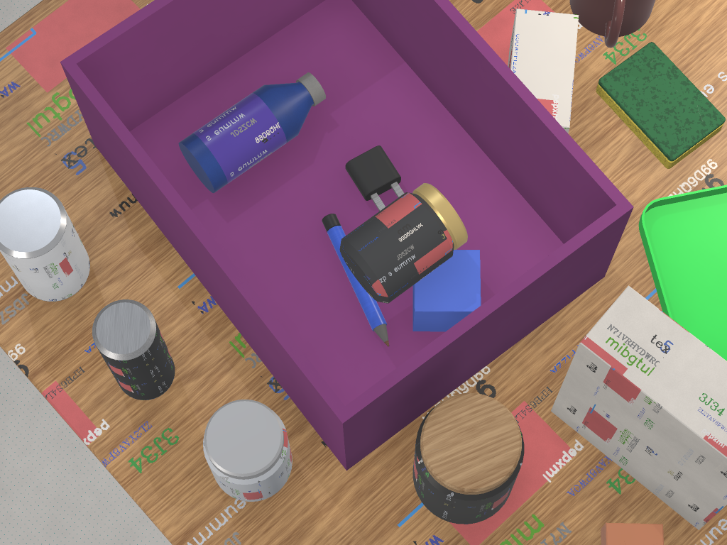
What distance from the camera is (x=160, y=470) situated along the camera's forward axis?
1349 mm

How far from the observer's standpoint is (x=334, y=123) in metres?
1.459

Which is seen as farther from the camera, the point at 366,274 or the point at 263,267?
the point at 263,267

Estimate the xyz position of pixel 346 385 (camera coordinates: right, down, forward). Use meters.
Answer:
(-0.016, 0.102, 1.371)

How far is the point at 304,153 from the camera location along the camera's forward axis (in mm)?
1449

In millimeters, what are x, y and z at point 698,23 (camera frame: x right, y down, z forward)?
(331, -245, 1497)

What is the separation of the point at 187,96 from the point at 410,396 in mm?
399

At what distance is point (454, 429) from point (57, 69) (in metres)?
0.559

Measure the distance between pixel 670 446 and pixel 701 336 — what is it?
0.204 m

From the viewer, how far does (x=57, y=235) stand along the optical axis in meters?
1.296

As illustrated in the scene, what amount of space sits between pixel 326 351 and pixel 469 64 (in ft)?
0.947

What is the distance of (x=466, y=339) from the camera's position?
123.7 centimetres

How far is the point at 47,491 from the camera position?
2.286m

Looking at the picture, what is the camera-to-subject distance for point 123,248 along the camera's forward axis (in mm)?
1421

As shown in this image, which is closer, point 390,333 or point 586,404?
point 586,404

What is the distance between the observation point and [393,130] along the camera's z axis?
145.6cm
